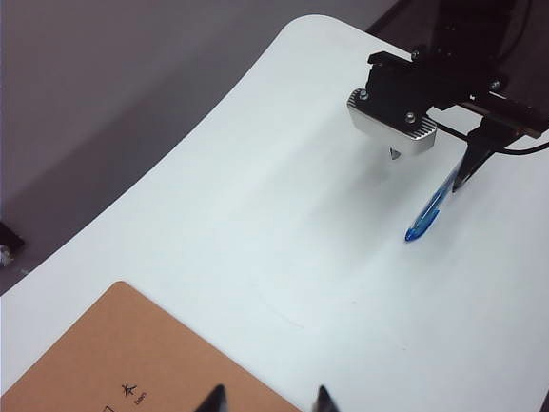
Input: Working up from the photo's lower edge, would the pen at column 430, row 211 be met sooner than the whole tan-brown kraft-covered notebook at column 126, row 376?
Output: No
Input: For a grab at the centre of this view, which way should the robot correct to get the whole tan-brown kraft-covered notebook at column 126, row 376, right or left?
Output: Left
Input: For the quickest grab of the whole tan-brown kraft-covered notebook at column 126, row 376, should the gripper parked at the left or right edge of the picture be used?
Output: Left
